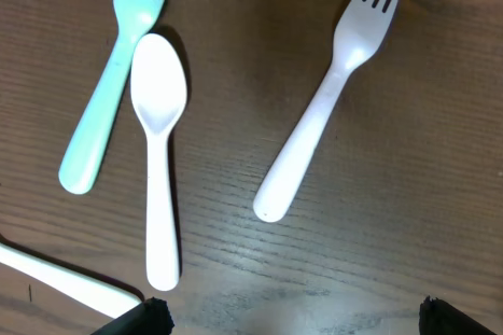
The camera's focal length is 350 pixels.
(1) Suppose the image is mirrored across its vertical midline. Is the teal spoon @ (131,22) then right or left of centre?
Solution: Right.
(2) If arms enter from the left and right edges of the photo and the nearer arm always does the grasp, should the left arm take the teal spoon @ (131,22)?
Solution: Yes.
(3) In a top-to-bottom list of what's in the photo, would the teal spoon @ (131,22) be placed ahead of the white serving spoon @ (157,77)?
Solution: Yes.
